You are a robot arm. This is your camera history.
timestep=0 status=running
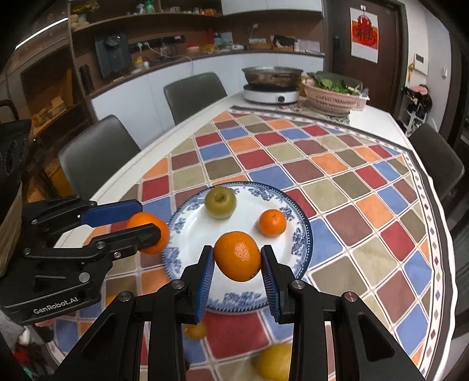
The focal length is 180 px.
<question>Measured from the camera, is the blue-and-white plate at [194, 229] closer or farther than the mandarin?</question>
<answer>Farther</answer>
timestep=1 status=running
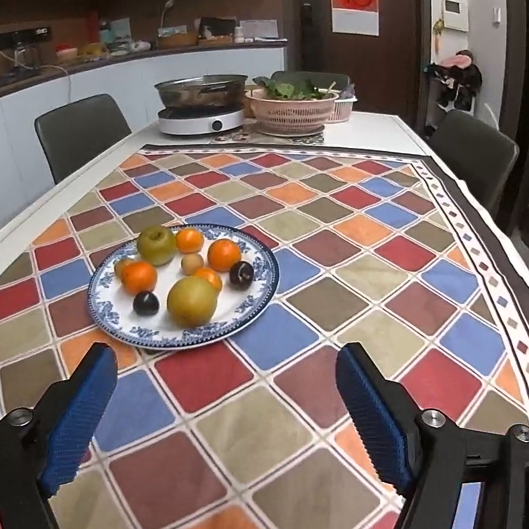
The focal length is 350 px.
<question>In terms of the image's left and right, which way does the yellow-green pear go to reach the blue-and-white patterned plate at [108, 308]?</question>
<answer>Left</answer>
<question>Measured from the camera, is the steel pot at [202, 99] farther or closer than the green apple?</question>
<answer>Farther</answer>
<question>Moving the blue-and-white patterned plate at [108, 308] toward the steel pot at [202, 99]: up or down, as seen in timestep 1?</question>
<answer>Up</answer>
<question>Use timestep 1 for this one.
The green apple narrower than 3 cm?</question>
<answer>No</answer>
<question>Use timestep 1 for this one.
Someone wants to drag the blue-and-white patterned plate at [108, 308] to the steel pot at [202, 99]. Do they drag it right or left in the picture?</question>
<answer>Right</answer>
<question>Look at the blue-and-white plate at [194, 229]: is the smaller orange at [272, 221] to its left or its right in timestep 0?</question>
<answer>Right</answer>
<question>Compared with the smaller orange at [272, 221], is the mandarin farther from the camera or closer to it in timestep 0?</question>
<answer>Closer</answer>
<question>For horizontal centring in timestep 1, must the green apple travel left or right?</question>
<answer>Right</answer>
